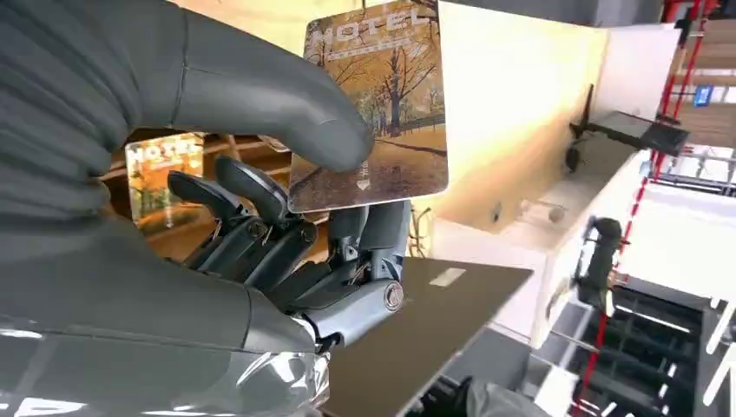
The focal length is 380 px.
Prompt: Judge whether the spot at [179, 158] lies more than 5 inches away from the camera.
Response: yes

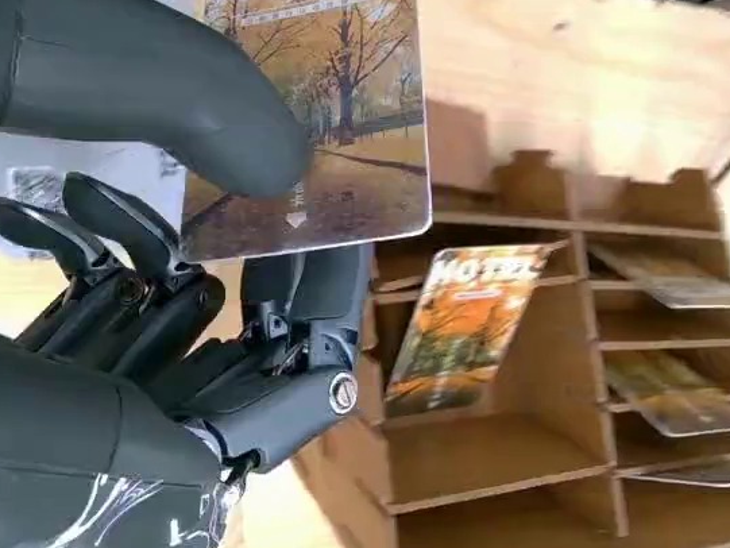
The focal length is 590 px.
Prompt: Judge whether the spot at [174, 186] lies more than 5 inches away from the camera.
Response: yes

